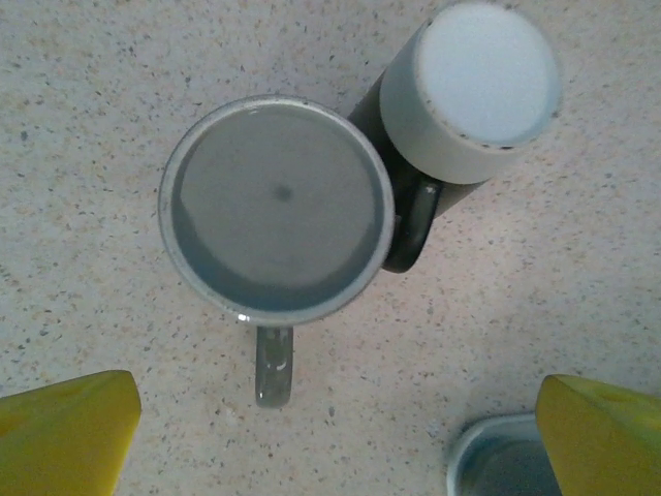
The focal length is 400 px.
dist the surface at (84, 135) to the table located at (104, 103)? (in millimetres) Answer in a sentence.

The estimated distance from the table located at (104, 103) to the surface at (84, 135) is 22 mm.

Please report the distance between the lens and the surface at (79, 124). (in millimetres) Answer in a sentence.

The depth of the surface at (79, 124) is 228 mm.

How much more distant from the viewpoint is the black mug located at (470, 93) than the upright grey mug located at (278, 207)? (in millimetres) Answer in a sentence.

Along the depth axis, the black mug located at (470, 93) lies beyond the upright grey mug located at (278, 207) by 29 mm.

